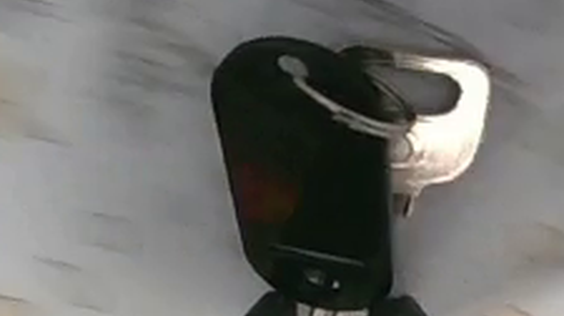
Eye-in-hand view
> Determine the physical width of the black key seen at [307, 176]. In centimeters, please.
2.2 cm
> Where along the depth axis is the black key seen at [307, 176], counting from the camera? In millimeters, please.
131 mm
